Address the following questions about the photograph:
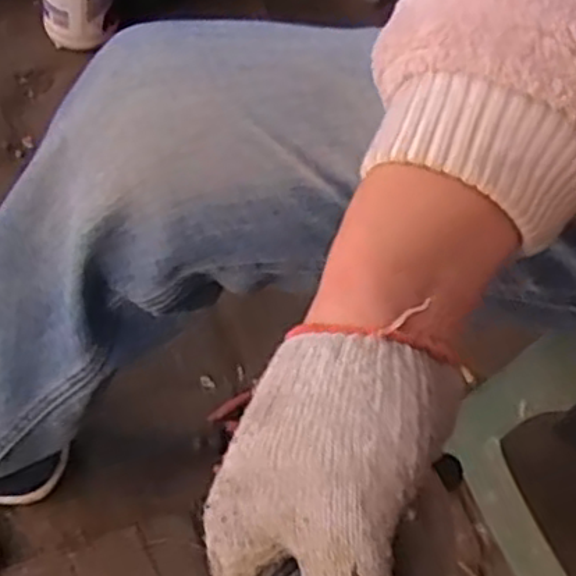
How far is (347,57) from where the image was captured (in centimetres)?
43.4

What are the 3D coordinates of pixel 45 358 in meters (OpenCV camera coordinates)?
(-0.164, 0.047, 0.562)

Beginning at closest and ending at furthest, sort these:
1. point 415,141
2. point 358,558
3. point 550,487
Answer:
1. point 358,558
2. point 415,141
3. point 550,487

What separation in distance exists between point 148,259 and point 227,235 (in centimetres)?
5.0

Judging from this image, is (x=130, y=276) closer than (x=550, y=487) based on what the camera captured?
Yes

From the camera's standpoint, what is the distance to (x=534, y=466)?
0.794m

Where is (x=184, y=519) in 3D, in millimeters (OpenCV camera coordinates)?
(-91, 199, 741)

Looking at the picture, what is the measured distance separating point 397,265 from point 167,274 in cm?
21.3

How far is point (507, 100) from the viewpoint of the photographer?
1.020 feet

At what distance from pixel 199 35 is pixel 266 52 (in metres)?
0.036

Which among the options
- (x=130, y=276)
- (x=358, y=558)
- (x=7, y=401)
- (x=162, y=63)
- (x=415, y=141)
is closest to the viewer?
(x=358, y=558)

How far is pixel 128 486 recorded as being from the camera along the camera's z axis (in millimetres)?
756

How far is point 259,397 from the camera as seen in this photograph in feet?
0.898

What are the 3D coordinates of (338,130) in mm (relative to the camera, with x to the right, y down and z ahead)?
(25, -81, 429)

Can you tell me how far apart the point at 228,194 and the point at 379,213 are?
15.1cm

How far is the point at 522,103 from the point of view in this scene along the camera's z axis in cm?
31.1

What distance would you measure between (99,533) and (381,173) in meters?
0.536

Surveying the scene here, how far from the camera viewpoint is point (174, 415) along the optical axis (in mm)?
804

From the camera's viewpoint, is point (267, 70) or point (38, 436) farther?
point (38, 436)

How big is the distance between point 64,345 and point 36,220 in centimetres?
9.8

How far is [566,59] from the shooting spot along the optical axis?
12.17 inches

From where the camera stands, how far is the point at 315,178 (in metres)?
0.429

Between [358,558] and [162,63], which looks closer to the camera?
[358,558]
